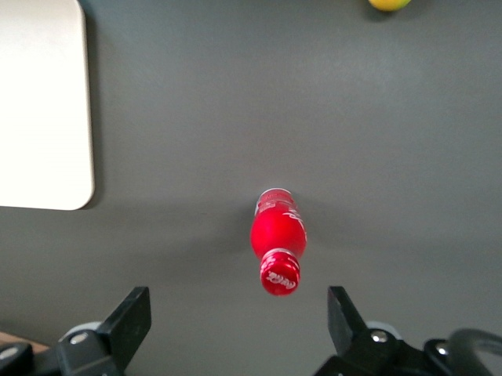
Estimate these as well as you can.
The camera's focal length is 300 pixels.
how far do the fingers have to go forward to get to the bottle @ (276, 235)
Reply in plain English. In the pointing direction, the distance still to close between the jaws and the bottle @ (276, 235) is 7.0 cm.
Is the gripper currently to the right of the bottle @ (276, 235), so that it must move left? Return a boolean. false
